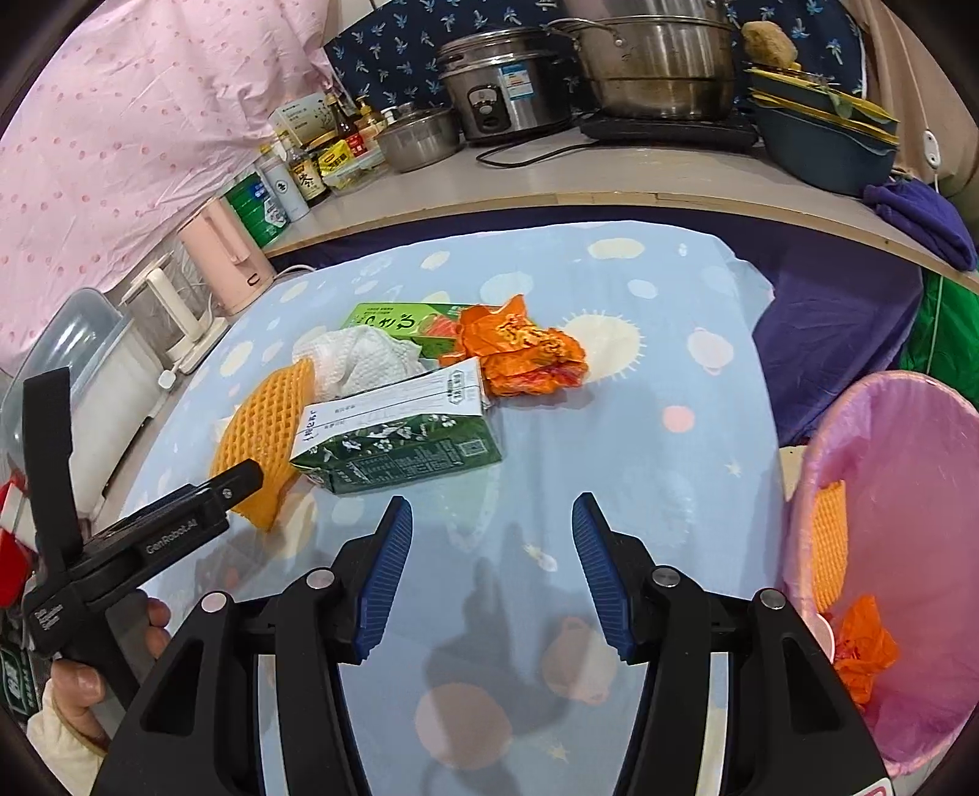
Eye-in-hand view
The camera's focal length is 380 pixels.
(1) Which side should I shove the light blue cloth located at (671, 432) from, right or left, so it slides out of the frame across the closer side edge?
Solution: Left
(2) To centre the light blue cloth located at (671, 432) by trimming the frame, which side should I trim, left or right?
Solution: Left
